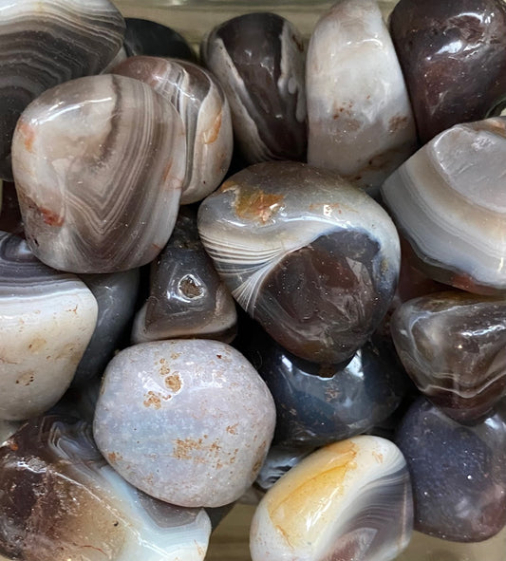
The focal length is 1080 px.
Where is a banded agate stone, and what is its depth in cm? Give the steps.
Pixel: (303, 255)
Opposite edges: (229, 179), (373, 329)
Size in the image = sqrt((373 - 229)^2 + (329 - 179)^2) = 208 px
Actual size: about 2.8 cm
Distance = focal length * actual size / size in the image = 1080 * 2.8 / 208 = 14.5 cm
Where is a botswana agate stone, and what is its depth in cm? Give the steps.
Pixel: (100, 173)
Opposite edges: (90, 271), (109, 74)
Size in the image = sqrt((109 - 90)^2 + (271 - 74)^2) = 198 px
Actual size: about 2.5 cm
Distance = focal length * actual size / size in the image = 1080 * 2.5 / 198 = 13.6 cm
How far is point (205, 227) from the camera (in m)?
0.15
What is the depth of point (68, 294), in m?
0.14
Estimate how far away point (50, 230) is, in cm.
14.1
